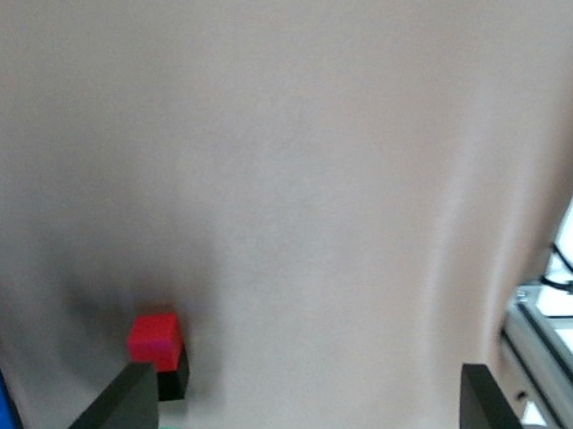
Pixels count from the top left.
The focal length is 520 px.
**please estimate depth for the spot at 391,165
Report lengths in cm. Digits only.**
41

**Of the two, the spot at 126,33 and the spot at 25,241, which one is farther back?**
spot at 25,241

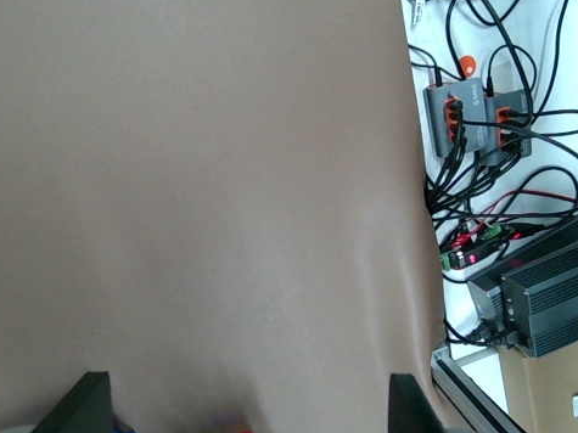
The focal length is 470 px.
**please estimate depth for the spot at 56,399
Report lengths in cm. Digits only.**
61

**Of the two, the spot at 431,388 and the spot at 526,37, which one is farther back?**
spot at 431,388

